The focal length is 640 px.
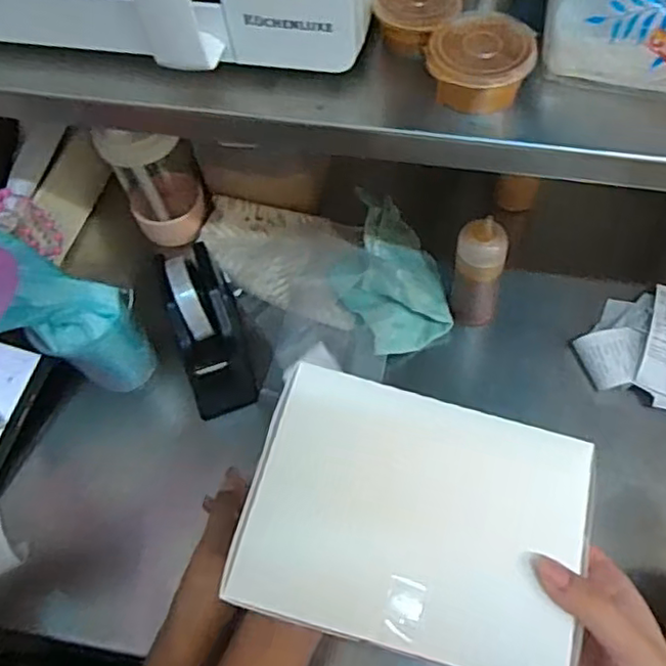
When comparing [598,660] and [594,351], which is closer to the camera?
[598,660]

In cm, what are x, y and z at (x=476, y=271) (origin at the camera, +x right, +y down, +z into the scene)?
(13.8, -6.0, 60.6)

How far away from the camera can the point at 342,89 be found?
0.44 m

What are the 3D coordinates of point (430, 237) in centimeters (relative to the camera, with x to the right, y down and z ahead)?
(12.8, -12.6, 83.0)

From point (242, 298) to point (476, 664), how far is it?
0.43 meters

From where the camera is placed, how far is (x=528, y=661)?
1.136ft

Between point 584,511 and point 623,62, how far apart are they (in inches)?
10.31

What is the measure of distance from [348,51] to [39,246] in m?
0.43

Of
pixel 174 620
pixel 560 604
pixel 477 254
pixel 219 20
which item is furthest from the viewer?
pixel 477 254

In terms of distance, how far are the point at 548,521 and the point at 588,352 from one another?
300 millimetres

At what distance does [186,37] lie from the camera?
0.36 metres

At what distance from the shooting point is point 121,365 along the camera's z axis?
0.62 meters

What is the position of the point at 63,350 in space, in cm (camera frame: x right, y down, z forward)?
(-23.2, 1.3, 57.4)

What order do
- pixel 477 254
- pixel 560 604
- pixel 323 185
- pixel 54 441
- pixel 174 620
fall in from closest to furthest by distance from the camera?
pixel 560 604
pixel 174 620
pixel 477 254
pixel 54 441
pixel 323 185

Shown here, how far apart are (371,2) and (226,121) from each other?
280mm

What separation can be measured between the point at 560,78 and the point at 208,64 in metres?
0.22

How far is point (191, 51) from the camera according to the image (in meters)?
0.37

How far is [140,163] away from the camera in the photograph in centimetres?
65.0

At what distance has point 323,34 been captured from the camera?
1.243 ft

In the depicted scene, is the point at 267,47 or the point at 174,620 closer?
the point at 267,47

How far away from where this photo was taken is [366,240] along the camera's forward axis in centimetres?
65.8

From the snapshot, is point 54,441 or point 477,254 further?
point 54,441

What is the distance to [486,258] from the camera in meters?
0.59
